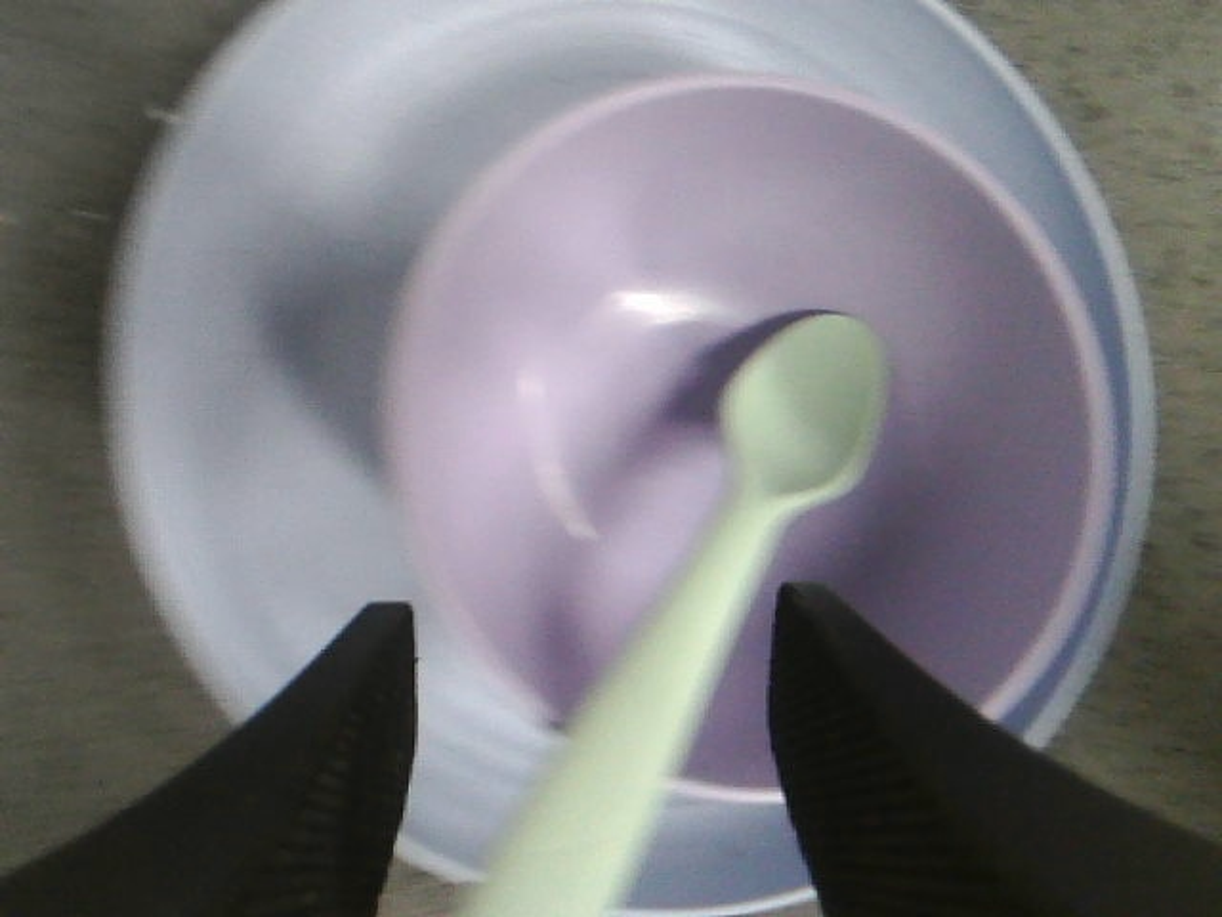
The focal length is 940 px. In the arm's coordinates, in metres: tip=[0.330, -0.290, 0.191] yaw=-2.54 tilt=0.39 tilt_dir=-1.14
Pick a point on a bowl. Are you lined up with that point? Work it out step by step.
Bowl: at (587, 297)
Where the gripper would land: (557, 542)
Error right in the image ≈ 0.006 m
Error up in the image ≈ 0.059 m
Image right, in the arm's axes = (cos(yaw), sin(yaw)) = (cos(-2.54), sin(-2.54)) = (-0.824, -0.566)
Image up, in the arm's axes = (-sin(yaw), cos(yaw)) = (0.566, -0.824)
Move = error right × image right + error up × image up = 0.006 × (-0.824, -0.566) + 0.059 × (0.566, -0.824) = (0.028, -0.052) m
Goal = tip + move = (0.330, -0.290) + (0.028, -0.052) = (0.358, -0.342) m
Distance to move = √(0.028² + (-0.052)²) = 0.059 m
Lined up (within 0.02 m)? 0.059 ≥ 0.02, so no
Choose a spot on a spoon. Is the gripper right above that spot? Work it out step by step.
Spoon: at (804, 402)
Where the gripper would land: (557, 542)
Error right in the image ≈ 0.058 m
Error up in the image ≈ 0.034 m
Image right, in the arm's axes = (cos(yaw), sin(yaw)) = (cos(-2.54), sin(-2.54)) = (-0.824, -0.566)
Image up, in the arm's axes = (-sin(yaw), cos(yaw)) = (0.566, -0.824)
Move = error right × image right + error up × image up = 0.058 × (-0.824, -0.566) + 0.034 × (0.566, -0.824) = (-0.029, -0.061) m
Goal = tip + move = (0.330, -0.290) + (-0.029, -0.061) = (0.301, -0.351) m
Distance to move = √((-0.029)² + (-0.061)²) = 0.068 m
Lined up (within 0.02 m)? 0.068 ≥ 0.02, so no
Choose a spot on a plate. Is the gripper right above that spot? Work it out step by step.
Plate: at (333, 132)
Where the gripper would land: (557, 542)
Error right in the image ≈ -0.053 m
Error up in the image ≈ 0.094 m
Image right, in the arm's axes = (cos(yaw), sin(yaw)) = (cos(-2.54), sin(-2.54)) = (-0.824, -0.566)
Image up, in the arm's axes = (-sin(yaw), cos(yaw)) = (0.566, -0.824)
Move = error right × image right + error up × image up = -0.053 × (-0.824, -0.566) + 0.094 × (0.566, -0.824) = (0.097, -0.047) m
Goal = tip + move = (0.330, -0.290) + (0.097, -0.047) = (0.427, -0.337) m
Distance to move = √(0.097² + (-0.047)²) = 0.108 m
Lined up (within 0.02 m)? 0.108 ≥ 0.02, so no
